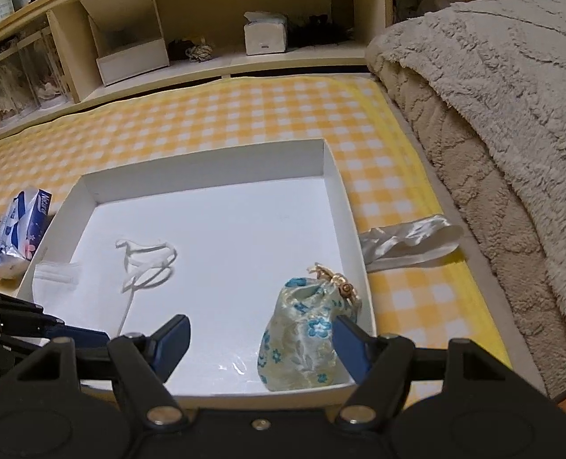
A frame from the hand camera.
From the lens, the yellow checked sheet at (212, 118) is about fifty-one centimetres away.
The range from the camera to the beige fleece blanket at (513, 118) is twenty-five centimetres.
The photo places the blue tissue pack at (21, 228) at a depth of thirty-two centimetres.
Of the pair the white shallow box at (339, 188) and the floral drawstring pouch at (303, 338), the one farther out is the white shallow box.
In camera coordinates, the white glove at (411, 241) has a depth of thirty centimetres.
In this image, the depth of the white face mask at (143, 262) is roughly thirty-one centimetres.
